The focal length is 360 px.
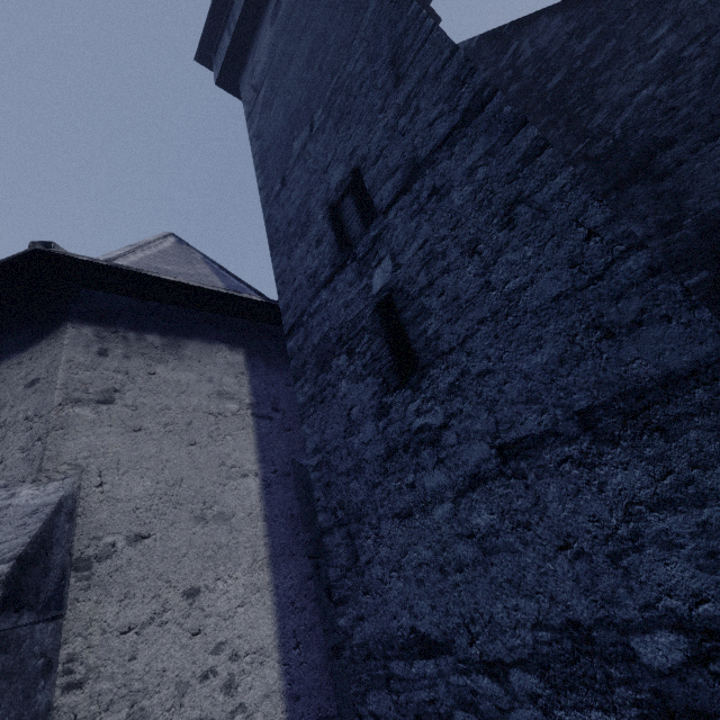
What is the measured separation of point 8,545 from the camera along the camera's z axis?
2459 millimetres

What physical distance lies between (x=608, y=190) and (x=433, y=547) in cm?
437

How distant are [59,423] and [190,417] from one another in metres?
1.20

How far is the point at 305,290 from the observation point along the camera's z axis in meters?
4.47

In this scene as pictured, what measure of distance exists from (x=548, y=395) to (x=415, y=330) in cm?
116

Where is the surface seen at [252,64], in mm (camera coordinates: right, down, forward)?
(-2228, -6124, 7465)

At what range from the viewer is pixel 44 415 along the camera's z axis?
350cm

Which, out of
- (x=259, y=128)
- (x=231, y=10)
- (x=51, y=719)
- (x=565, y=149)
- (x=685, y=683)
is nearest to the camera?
(x=685, y=683)

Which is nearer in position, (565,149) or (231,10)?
(565,149)

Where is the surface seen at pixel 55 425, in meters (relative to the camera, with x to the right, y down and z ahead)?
(-2.92, 0.63, 3.46)

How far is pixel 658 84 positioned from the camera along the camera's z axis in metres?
3.91

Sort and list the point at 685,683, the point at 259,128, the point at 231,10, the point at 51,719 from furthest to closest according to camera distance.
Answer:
1. the point at 231,10
2. the point at 259,128
3. the point at 51,719
4. the point at 685,683

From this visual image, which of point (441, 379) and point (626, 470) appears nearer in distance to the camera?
point (626, 470)

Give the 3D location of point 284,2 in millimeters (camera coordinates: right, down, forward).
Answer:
(-1353, -6364, 6414)

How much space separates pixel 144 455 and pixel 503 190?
4.10 meters

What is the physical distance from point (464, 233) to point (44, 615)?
13.4 feet

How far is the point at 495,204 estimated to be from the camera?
2488 mm

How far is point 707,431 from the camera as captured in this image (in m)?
1.53

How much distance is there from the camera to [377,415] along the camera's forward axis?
3.16 m

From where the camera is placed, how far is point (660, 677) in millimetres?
1551

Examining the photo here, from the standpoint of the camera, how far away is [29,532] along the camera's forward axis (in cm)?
257

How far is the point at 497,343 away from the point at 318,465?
2.29m

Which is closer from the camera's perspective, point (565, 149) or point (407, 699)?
point (407, 699)
